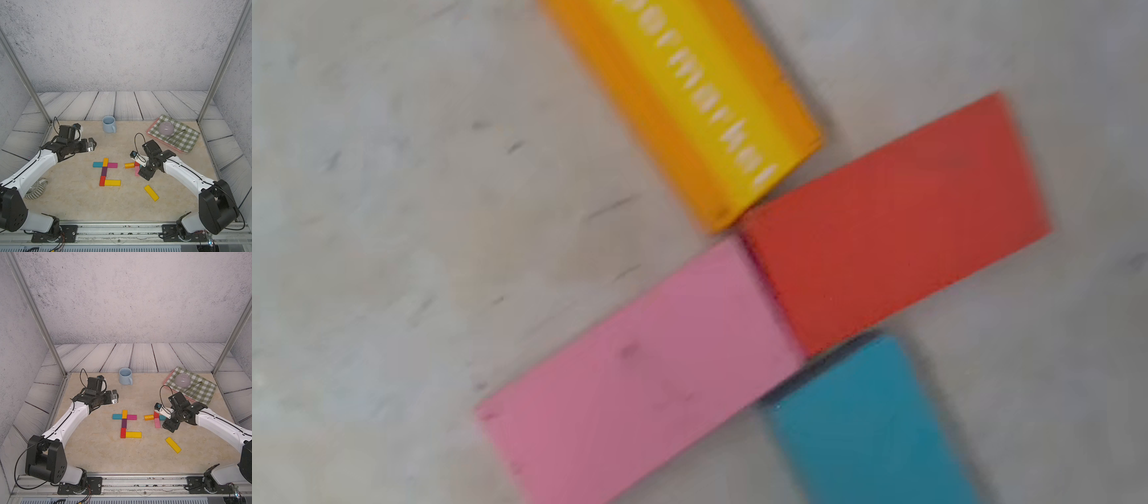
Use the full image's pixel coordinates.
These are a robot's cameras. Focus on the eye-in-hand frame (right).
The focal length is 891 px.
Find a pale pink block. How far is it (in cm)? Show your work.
Position in the image: (639, 387)
Edges: (513, 475), (773, 301)
Apparent size = √((773 − 513)² + (475 − 301)²) = 313 px
Real size ≈ 5.9 cm
Distance = focal length × real size ÷ apparent size = 891 × 5.9 ÷ 313 = 16.8 cm
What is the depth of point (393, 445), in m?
0.18
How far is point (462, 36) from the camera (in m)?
0.18
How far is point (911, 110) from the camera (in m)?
0.19
